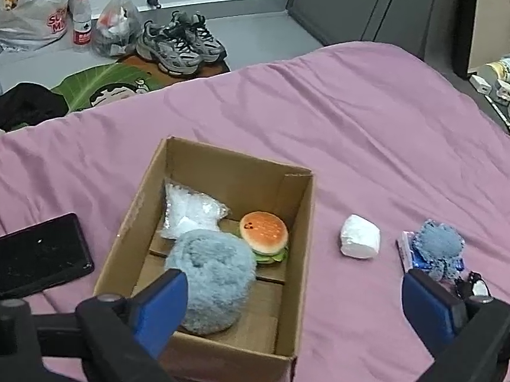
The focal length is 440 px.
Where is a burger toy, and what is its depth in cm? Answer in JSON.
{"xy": [265, 234], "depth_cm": 43.5}
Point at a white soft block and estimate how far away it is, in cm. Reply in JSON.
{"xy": [360, 237], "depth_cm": 47.5}
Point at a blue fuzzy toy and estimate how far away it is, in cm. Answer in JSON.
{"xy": [437, 244], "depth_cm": 47.1}
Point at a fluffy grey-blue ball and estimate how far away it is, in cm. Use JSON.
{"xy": [212, 277], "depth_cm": 34.9}
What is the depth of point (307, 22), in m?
1.833
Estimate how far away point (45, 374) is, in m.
0.060
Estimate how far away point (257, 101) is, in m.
0.635
